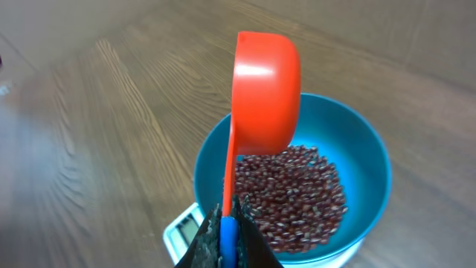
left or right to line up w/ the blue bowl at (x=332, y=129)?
Right for the blue bowl at (x=332, y=129).

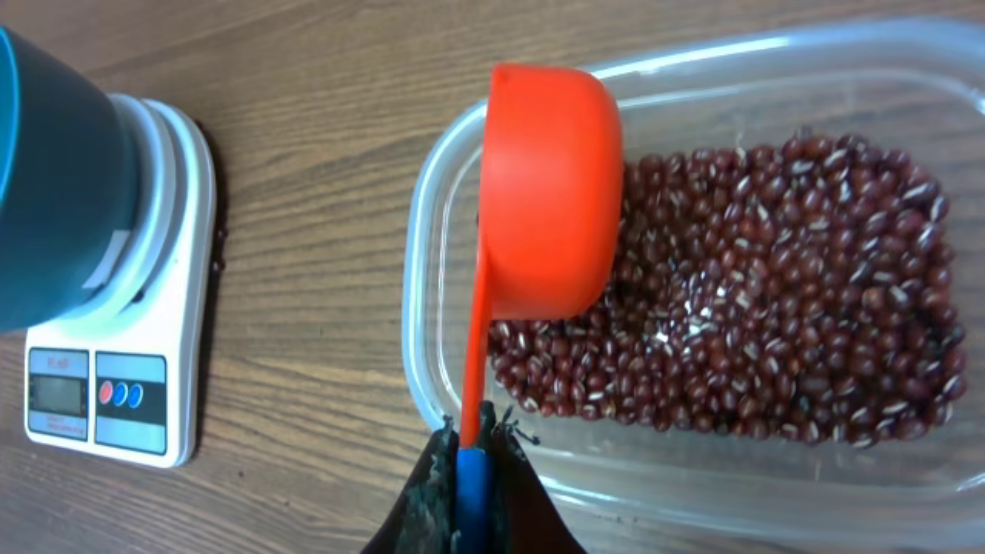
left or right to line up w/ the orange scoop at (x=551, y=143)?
Right for the orange scoop at (x=551, y=143).

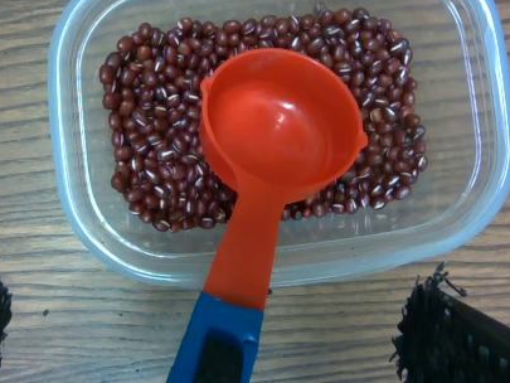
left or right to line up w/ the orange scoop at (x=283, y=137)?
Right for the orange scoop at (x=283, y=137).

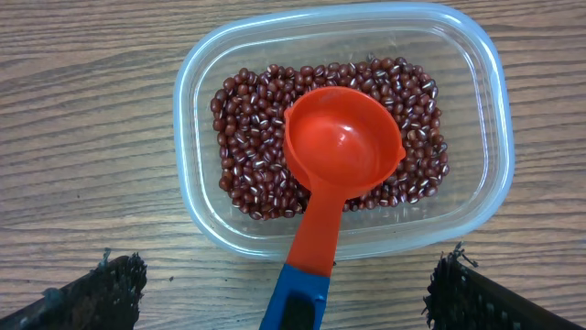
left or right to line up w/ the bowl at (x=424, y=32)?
Right for the bowl at (x=424, y=32).

